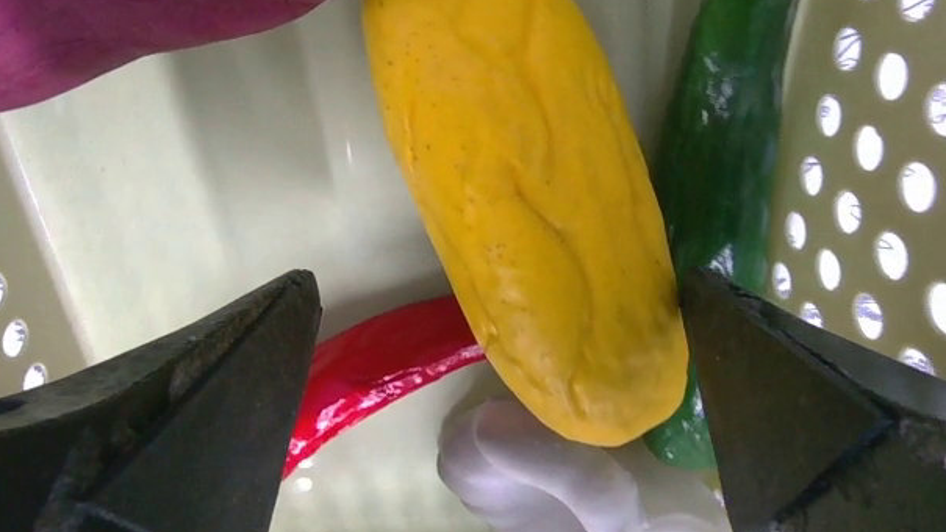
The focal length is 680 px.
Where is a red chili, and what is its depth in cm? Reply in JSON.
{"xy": [380, 363], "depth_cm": 17.9}
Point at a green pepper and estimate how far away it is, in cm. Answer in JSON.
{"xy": [740, 113], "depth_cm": 14.9}
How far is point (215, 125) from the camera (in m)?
0.16
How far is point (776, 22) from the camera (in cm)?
14.0
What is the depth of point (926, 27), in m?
0.12
